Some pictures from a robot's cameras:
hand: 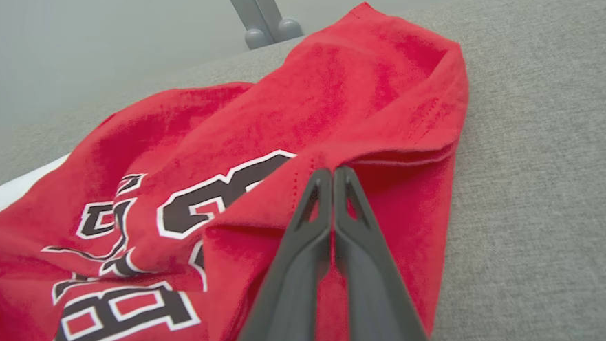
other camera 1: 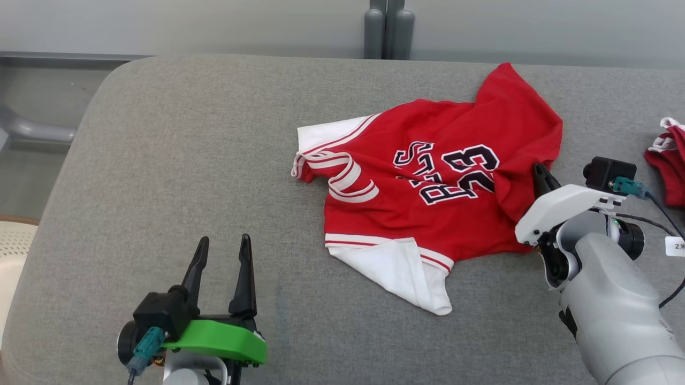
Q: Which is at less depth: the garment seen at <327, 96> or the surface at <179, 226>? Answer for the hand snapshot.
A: The surface at <179, 226>.
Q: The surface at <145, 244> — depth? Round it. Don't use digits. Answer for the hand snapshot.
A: Sixteen centimetres.
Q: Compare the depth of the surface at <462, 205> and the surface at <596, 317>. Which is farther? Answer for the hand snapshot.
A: The surface at <462, 205>.
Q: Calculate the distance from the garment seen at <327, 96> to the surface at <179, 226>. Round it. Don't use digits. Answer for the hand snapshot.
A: Eleven centimetres.
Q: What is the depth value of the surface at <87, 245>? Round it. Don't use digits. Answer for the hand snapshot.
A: Twenty centimetres.
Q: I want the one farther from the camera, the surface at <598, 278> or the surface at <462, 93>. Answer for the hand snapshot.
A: The surface at <462, 93>.
